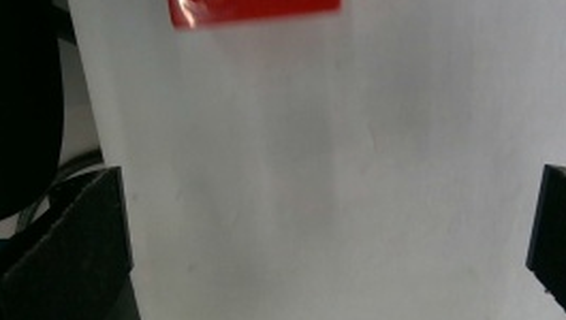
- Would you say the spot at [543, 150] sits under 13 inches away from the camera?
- Yep.
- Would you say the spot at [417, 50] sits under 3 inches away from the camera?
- Nope.
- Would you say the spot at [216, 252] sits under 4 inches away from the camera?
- Nope.
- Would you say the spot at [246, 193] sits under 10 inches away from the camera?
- Yep.
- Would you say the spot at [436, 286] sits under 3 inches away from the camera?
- Nope.
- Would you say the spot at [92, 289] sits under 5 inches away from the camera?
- Yep.
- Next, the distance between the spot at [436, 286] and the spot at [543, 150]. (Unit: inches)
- 2.1 inches.
